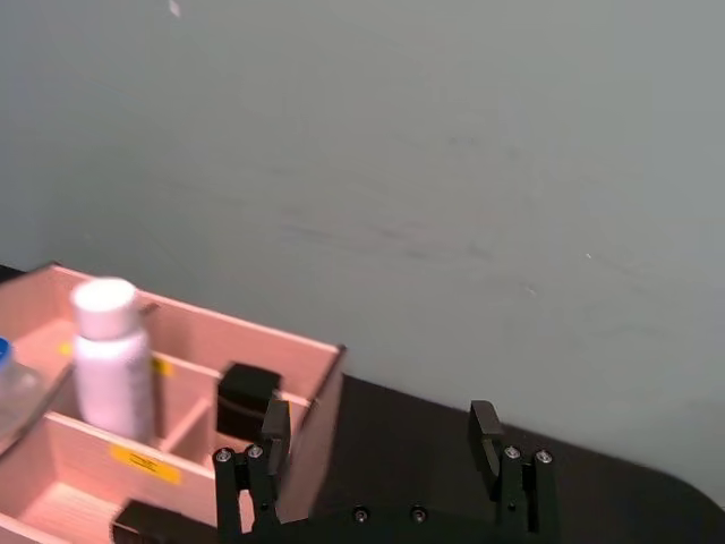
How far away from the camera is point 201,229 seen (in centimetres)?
52.7

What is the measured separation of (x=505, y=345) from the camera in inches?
18.70

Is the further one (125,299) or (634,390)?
(634,390)

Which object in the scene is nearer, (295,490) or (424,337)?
(295,490)

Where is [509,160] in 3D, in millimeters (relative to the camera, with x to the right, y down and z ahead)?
(136, -102, 405)

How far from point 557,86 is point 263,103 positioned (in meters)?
0.275

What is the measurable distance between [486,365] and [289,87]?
14.03 inches

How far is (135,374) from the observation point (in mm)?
282

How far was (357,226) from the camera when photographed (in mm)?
470

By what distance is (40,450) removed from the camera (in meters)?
0.285

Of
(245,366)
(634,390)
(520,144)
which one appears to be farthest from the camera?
(634,390)

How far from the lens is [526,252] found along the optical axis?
0.432 meters

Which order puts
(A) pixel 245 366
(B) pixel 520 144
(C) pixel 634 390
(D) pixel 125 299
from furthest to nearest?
(C) pixel 634 390 > (B) pixel 520 144 > (A) pixel 245 366 > (D) pixel 125 299

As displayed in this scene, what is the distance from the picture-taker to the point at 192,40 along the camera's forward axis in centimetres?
44.4

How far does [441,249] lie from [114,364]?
30.7 cm

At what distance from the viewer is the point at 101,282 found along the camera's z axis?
27.5 centimetres

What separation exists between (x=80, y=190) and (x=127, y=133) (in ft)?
0.374

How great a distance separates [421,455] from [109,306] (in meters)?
0.313

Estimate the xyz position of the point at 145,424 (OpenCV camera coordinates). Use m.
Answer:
(-0.148, 0.105, 0.307)

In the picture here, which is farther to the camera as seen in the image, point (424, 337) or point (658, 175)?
point (424, 337)

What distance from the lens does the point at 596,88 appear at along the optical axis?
0.366 meters

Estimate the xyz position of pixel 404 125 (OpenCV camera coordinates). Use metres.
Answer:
(0.043, -0.138, 0.418)

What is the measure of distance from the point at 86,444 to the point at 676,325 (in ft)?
1.634
